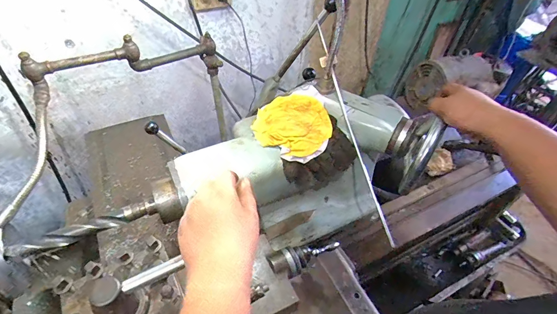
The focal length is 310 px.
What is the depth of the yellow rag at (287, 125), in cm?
59.8
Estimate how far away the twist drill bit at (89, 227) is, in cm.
51.0
